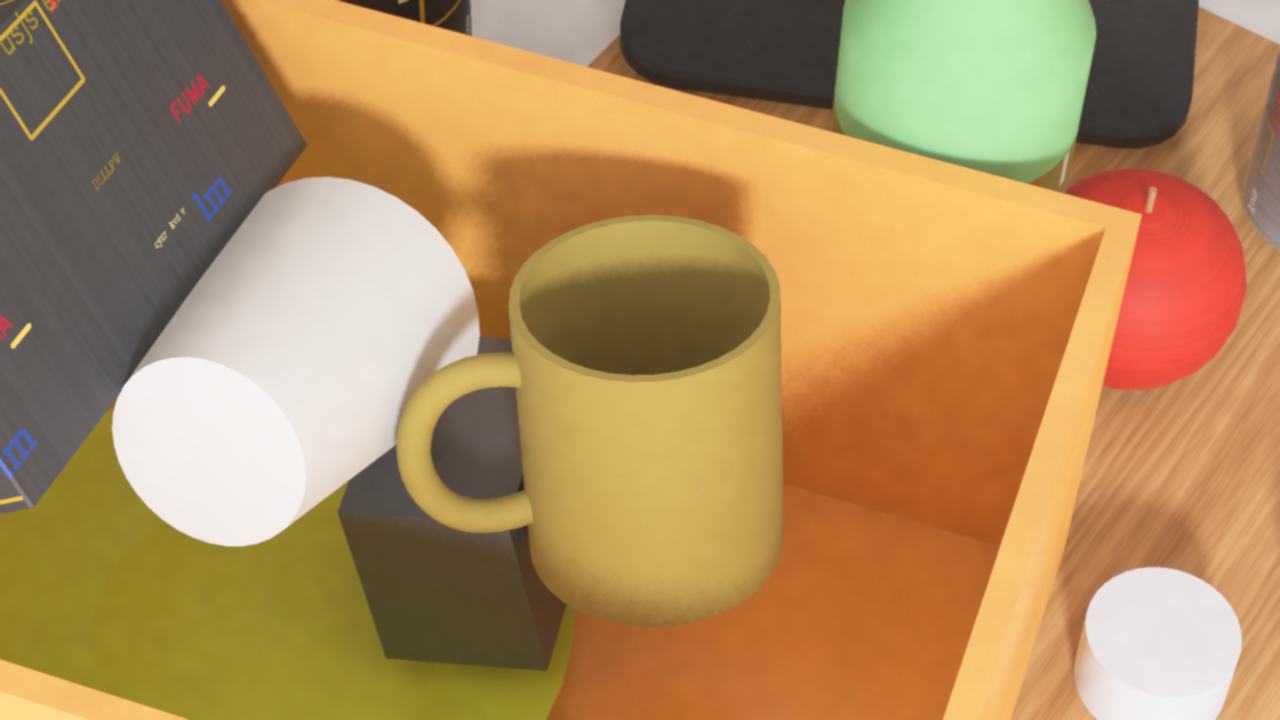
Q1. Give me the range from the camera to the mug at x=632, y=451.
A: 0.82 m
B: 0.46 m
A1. A

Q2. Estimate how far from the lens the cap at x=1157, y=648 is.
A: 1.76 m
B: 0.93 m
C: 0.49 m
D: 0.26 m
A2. B

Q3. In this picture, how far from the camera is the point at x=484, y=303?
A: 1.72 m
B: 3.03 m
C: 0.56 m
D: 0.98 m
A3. D

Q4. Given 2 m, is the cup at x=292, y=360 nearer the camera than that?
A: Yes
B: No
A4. A

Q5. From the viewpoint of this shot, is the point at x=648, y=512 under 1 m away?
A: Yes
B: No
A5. A

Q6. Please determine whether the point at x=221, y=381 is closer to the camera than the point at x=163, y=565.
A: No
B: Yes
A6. B

